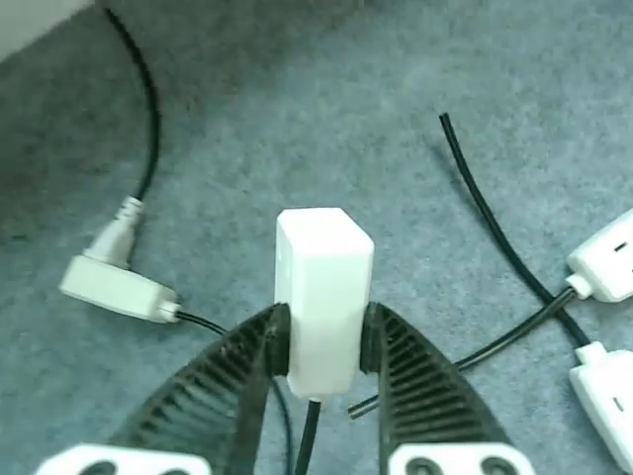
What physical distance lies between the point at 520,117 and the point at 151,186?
0.204 m

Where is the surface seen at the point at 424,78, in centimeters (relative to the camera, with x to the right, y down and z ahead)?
(5.1, -8.6, 24.2)

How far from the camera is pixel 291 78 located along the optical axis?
0.824 ft

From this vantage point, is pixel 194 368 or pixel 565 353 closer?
pixel 194 368

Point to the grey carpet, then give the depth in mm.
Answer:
(298,110), 249 mm

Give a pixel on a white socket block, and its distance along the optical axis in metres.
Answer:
(323,252), 0.119 metres

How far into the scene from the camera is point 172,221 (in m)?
0.251

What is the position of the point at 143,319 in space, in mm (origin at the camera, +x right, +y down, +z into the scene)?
(-103, 45, 246)

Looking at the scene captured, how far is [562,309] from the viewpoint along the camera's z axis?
21.7cm

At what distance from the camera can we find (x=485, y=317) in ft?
0.732

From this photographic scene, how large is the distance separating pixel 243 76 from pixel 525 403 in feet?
0.743

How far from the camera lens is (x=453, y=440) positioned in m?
0.083

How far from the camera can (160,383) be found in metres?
0.241

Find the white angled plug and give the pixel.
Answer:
(112,285)

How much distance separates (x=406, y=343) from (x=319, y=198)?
140 mm

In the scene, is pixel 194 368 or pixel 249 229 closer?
pixel 194 368

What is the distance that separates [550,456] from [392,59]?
0.215 m

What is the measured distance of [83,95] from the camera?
0.870ft

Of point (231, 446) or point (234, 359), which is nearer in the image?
point (231, 446)

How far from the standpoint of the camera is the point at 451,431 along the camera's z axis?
0.085 metres

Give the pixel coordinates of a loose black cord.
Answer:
(492, 226)
